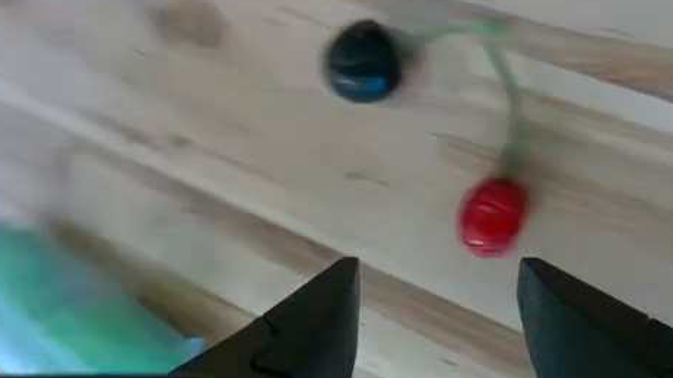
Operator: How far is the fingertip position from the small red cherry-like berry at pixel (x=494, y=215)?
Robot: about 3.9 centimetres
